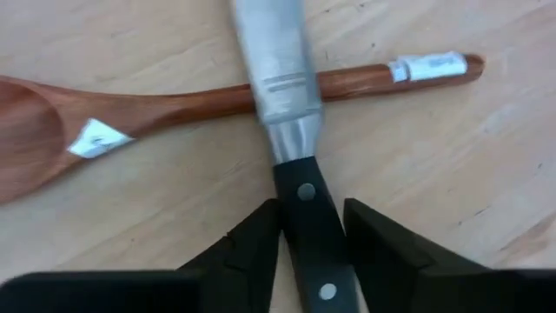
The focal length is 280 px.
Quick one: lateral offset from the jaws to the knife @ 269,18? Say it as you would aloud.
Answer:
Left fourteen millimetres.
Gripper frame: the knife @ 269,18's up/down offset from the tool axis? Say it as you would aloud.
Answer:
Up sixty-seven millimetres.
